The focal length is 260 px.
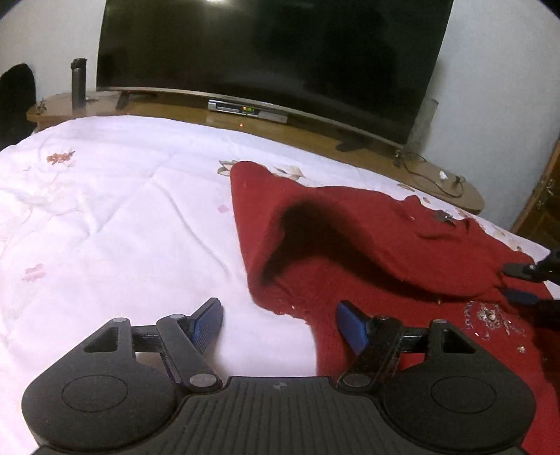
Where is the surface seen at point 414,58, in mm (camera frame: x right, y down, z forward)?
(405, -562, 582)

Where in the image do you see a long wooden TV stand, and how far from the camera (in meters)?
(315, 140), 0.753 meters

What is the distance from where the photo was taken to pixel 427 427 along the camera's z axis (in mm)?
40

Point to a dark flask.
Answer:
(77, 83)

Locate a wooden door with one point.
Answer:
[545, 207]

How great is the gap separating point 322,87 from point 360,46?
0.605 ft

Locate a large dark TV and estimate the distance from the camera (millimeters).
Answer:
(273,45), 624 millimeters

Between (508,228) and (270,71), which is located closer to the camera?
(270,71)

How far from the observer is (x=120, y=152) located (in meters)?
0.26

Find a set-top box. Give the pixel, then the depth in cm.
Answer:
(246,110), 76.5 cm

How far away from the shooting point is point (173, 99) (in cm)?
78.5

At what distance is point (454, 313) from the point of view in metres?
0.18

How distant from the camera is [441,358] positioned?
0.06m

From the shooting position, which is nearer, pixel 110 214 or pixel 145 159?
pixel 110 214

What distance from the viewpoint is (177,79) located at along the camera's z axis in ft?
2.31

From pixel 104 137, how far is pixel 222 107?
0.57 meters

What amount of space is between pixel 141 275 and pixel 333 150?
679mm

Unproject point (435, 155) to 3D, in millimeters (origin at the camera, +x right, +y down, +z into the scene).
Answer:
(706, -399, 1017)

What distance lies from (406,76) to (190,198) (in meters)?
0.78

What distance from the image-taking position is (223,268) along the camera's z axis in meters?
0.17

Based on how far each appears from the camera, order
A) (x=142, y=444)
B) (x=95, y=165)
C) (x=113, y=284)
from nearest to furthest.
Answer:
(x=142, y=444) → (x=113, y=284) → (x=95, y=165)

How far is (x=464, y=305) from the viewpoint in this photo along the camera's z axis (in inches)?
7.74

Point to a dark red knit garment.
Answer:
(367, 238)
